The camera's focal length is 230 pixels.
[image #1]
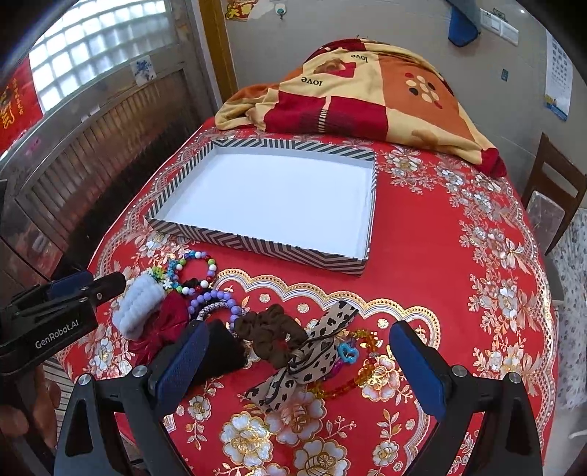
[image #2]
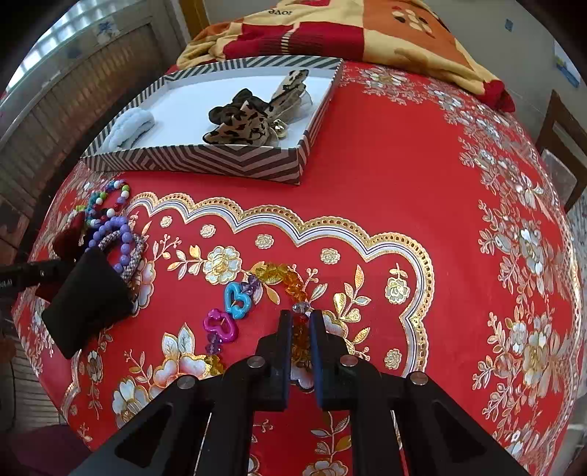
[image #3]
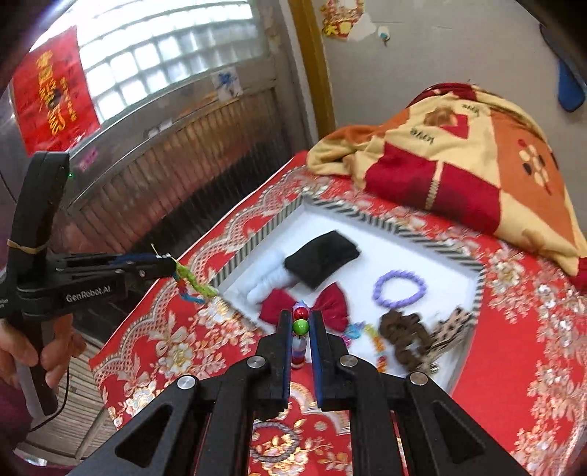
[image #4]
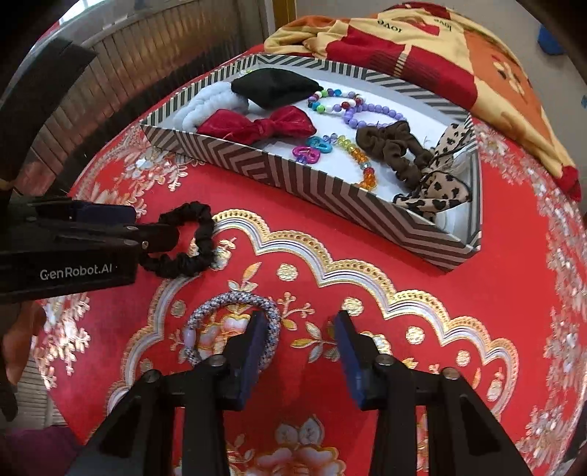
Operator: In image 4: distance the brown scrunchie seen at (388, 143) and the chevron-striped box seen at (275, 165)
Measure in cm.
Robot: 9.5 cm
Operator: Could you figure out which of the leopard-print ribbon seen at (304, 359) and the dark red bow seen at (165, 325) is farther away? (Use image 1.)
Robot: The dark red bow
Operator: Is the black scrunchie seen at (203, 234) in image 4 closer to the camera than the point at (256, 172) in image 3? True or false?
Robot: True
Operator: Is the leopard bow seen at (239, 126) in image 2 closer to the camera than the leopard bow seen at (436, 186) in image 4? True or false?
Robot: False
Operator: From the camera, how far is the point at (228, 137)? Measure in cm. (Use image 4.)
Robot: 16.2 cm
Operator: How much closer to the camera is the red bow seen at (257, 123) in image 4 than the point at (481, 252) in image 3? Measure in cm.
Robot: 11.3 cm
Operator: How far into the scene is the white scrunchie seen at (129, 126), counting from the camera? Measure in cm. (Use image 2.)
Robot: 19.7 cm
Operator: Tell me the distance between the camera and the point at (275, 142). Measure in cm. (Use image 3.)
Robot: 63.3 cm
